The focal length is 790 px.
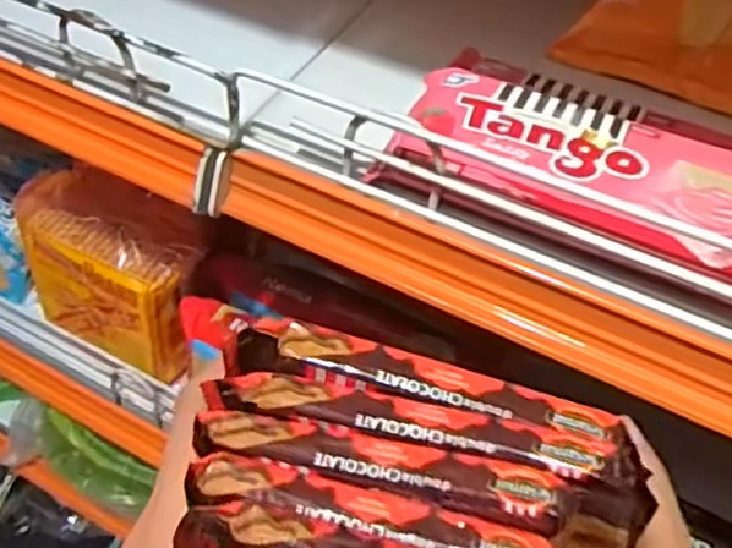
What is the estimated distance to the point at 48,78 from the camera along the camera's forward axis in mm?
373

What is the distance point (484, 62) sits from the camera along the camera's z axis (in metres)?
0.41

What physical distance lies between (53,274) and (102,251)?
2.62 inches

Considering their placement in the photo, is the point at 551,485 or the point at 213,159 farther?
the point at 213,159

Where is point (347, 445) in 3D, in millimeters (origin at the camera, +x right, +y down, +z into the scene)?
(-8, 56, 265)

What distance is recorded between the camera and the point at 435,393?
268 millimetres

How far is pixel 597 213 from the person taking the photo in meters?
0.32

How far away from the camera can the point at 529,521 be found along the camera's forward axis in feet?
0.84

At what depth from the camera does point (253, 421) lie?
27.7 centimetres

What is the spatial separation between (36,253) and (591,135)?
40.3cm

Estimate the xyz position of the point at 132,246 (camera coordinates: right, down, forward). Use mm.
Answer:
(-162, -19, 530)

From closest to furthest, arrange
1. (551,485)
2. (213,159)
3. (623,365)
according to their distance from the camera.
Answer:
(551,485) → (213,159) → (623,365)

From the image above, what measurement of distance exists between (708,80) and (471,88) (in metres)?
0.13

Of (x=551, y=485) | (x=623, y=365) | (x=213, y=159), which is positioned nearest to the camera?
(x=551, y=485)

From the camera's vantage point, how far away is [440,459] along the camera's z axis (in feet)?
0.84

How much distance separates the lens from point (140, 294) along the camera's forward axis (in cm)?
51.8

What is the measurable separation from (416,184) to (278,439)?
12.4cm

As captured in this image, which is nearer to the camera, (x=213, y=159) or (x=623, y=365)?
(x=213, y=159)

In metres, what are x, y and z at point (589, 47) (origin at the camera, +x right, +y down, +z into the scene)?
(0.115, -0.121, 0.434)

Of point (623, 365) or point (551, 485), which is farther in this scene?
point (623, 365)

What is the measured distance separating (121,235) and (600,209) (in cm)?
33.1

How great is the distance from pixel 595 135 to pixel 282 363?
172 millimetres

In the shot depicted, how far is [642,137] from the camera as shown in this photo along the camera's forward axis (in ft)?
1.15
